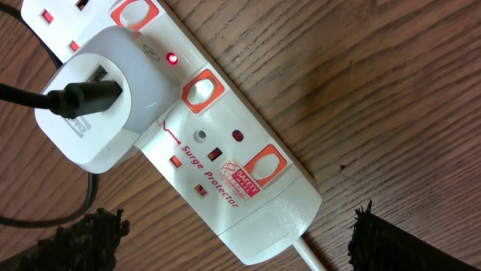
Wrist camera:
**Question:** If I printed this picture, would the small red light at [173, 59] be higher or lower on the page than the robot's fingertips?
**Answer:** higher

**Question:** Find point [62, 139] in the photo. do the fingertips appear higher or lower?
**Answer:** lower

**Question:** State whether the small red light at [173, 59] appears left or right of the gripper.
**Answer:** left

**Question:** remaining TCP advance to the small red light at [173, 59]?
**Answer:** ~6.4 centimeters

